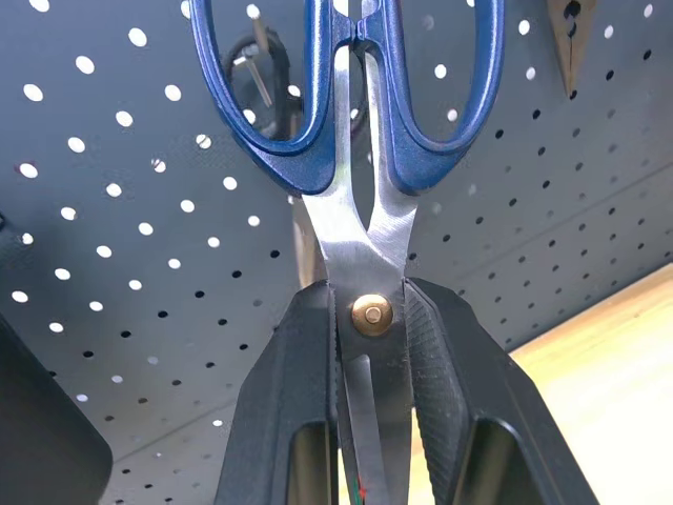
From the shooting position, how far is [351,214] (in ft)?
0.300

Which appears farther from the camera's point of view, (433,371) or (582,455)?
(582,455)

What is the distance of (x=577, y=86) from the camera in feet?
0.749

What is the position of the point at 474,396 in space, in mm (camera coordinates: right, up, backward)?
(21, -21, -62)

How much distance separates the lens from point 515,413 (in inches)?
2.39

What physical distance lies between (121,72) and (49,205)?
68mm

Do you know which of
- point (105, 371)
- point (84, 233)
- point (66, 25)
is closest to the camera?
point (66, 25)

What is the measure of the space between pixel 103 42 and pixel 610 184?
0.303m

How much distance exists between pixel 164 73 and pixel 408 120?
0.413 feet

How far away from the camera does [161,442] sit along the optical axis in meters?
0.299

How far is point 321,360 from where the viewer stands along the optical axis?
68mm

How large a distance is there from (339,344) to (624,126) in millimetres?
258

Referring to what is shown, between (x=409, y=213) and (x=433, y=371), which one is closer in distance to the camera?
(x=433, y=371)

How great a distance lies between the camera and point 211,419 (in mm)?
297

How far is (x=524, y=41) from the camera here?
8.08 inches

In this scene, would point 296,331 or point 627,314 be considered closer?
point 296,331

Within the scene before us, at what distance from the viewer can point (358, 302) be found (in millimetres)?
93

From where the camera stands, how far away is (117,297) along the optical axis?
219 mm

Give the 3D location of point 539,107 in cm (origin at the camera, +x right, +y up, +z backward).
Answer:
(11.4, 8.2, -22.9)

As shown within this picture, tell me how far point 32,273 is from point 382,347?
189 mm

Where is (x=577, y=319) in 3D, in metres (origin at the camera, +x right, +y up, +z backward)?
(0.190, -0.051, -0.322)

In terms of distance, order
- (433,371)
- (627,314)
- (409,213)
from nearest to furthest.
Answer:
(433,371)
(409,213)
(627,314)

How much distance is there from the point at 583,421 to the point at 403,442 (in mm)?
233
